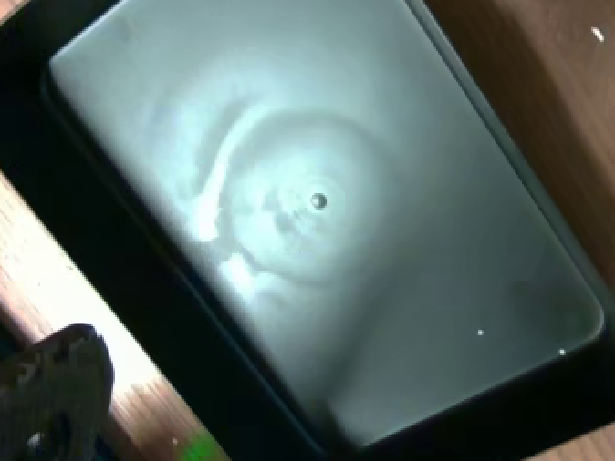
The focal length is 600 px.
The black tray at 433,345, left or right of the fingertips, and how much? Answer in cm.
right 2.7 centimetres
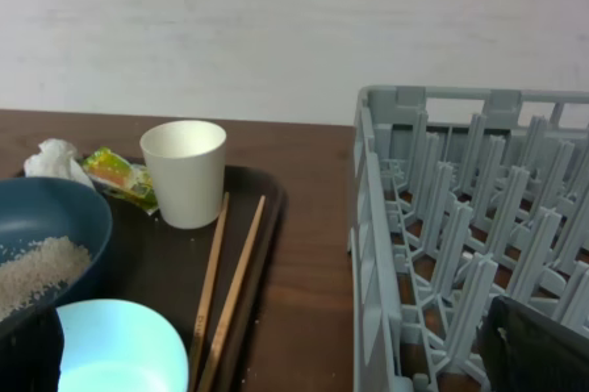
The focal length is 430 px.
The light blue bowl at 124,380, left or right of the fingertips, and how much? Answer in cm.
left 8.8 centimetres
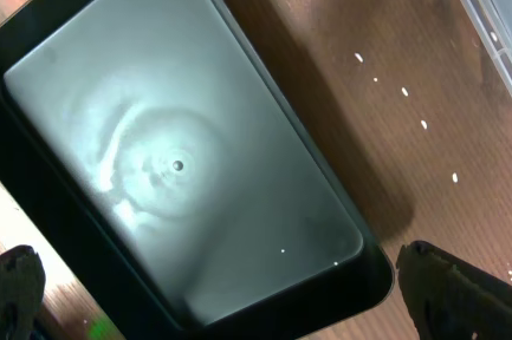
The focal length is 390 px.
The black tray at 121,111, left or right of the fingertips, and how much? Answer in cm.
left 6.7 centimetres
